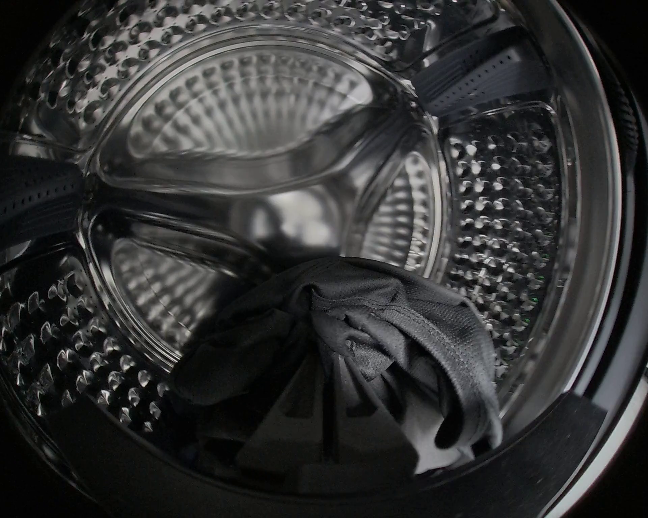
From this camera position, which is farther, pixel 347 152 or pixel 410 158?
pixel 410 158

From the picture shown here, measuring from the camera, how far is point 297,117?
13.4cm

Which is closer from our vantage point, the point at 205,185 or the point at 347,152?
the point at 205,185

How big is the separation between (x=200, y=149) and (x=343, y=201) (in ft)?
0.460

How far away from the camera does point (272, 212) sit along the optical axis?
5.73 inches

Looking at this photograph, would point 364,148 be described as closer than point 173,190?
No

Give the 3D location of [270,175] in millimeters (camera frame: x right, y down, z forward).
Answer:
(-44, -71, 137)

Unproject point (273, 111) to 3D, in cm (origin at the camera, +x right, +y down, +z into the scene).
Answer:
(-4.5, -13.3, 12.6)

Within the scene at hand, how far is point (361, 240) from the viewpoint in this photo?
185mm

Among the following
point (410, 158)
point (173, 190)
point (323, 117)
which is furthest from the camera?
point (410, 158)

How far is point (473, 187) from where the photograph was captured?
0.538 feet

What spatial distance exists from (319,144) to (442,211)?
192 mm

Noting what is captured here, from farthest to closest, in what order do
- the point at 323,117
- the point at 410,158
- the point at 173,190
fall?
1. the point at 410,158
2. the point at 323,117
3. the point at 173,190

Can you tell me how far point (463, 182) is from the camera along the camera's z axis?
0.567 ft

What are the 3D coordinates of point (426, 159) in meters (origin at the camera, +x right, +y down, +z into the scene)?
(0.138, -0.133, 0.193)

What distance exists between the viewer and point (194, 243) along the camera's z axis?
0.136 m

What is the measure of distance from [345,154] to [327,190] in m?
0.042

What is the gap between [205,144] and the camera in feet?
0.387

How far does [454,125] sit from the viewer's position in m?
0.148

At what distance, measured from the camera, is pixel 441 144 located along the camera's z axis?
17.6 cm

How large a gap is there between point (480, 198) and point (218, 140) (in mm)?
284

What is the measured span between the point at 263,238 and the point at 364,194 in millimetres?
110

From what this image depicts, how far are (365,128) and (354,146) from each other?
0.096 feet
